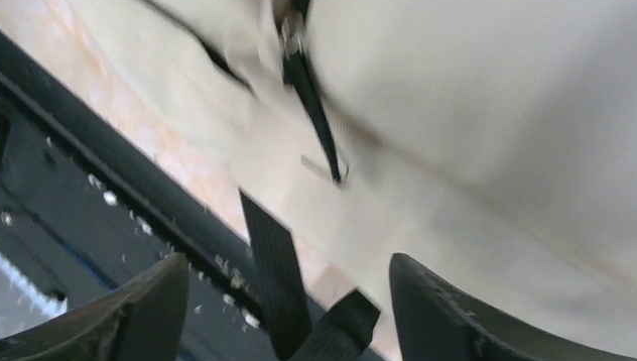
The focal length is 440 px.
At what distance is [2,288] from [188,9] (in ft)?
1.001

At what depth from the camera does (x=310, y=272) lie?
0.821 feet

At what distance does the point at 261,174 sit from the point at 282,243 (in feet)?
0.213

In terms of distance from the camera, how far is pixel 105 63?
0.897 feet

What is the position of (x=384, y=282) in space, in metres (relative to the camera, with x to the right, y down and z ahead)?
(0.029, 0.045, 0.192)

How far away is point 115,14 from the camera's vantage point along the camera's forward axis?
0.630 ft

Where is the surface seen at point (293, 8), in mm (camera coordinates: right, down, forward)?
(-9, -59, 151)

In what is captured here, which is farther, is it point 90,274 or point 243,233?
point 90,274

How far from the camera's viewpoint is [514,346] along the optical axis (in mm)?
73

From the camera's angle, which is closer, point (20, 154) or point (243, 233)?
point (243, 233)

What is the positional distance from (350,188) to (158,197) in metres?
0.151

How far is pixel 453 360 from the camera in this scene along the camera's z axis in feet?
0.280

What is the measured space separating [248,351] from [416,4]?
0.223m

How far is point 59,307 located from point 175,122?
0.211 meters

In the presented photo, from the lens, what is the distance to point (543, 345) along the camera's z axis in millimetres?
75

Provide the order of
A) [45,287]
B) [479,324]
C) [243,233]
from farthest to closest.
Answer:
[45,287] > [243,233] > [479,324]

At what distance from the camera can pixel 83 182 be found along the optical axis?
29.6 centimetres

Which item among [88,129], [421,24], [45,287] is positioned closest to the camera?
[421,24]

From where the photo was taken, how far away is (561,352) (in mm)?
69

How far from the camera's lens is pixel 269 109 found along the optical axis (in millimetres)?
185

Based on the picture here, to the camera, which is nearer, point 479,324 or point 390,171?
point 479,324

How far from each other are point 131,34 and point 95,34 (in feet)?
0.066

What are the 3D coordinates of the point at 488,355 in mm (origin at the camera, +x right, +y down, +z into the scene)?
(28, 29, 71)
